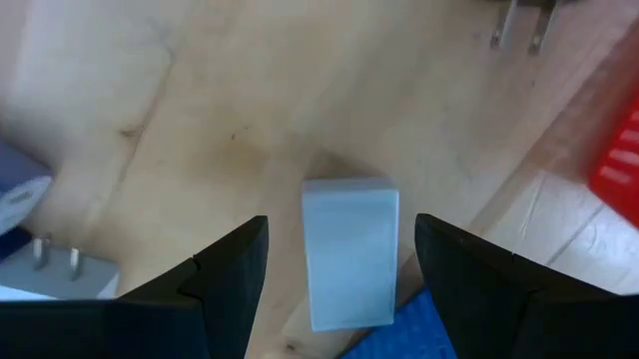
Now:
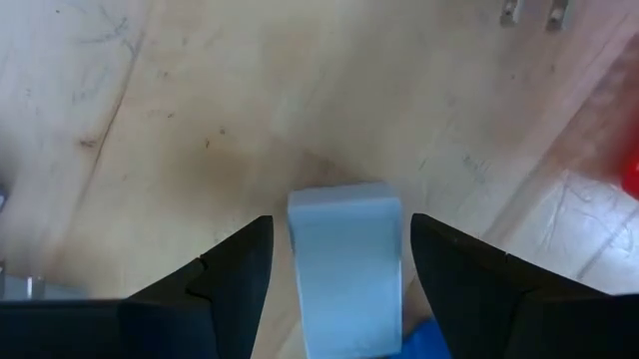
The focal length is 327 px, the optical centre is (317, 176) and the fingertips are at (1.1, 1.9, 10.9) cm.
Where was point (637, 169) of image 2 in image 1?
[600, 172]
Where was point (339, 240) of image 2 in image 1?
[345, 224]
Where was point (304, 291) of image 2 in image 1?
[312, 268]
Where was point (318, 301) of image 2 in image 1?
[324, 277]
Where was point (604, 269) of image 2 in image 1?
[571, 257]
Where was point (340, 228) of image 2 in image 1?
[346, 214]
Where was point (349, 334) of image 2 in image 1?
[351, 306]
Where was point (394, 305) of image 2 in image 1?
[390, 281]
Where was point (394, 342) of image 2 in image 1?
[389, 313]
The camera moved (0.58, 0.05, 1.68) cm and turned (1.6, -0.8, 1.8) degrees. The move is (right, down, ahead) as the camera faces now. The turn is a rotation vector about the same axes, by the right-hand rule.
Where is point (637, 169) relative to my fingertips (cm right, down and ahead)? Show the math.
Match in image 1: (600, 172)
Lens distortion: small
With the camera's turn undone = (600, 172) rotated by (-1.6, 0.8, -1.8) degrees = (608, 172)
Parallax in x = 608 - 637 = -29 px
Pixels from centre = 608 - 317 = 291 px
Depth = (focal length · move right - pixels from centre · move ahead) / parallax = (327 · 0.58 - 291 · 1.68) / (-29) = (189.66 - 488.88) / (-29) = -299.22 / (-29) = 10.3 cm
Right of the camera = (x - centre x) · depth / focal length = (637 - 317) · 10.3 / 327 = 10.1 cm
Down from the camera = (y - centre y) · depth / focal length = (169 - 176) · 10.3 / 327 = -0.2 cm
Offset = (right, down, depth) - fingertips = (10.1, -0.2, 10.3) - (1.1, 1.9, 10.9) = (9.0, -2.1, -0.6) cm
Between the fingers? no
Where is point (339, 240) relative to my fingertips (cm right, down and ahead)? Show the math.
Match in image 1: (345, 224)
Lens distortion: small
With the camera's turn undone = (345, 224) rotated by (-1.6, 0.8, -1.8) degrees = (351, 232)
Parallax in x = 351 - 339 = 12 px
Pixels from centre = 351 - 317 = 34 px
Depth = (focal length · move right - pixels from centre · move ahead) / parallax = (327 · 0.58 - 34 · 1.68) / 12 = (189.66 - 57.12) / 12 = 132.54 / 12 = 11.0 cm
Right of the camera = (x - centre x) · depth / focal length = (339 - 317) · 11.0 / 327 = 0.7 cm
Down from the camera = (y - centre y) · depth / focal length = (240 - 176) · 11.0 / 327 = 2.2 cm
Offset = (right, down, depth) - fingertips = (0.7, 2.2, 11.0) - (1.1, 1.9, 10.9) = (-0.4, 0.3, 0.1) cm
Between the fingers? yes
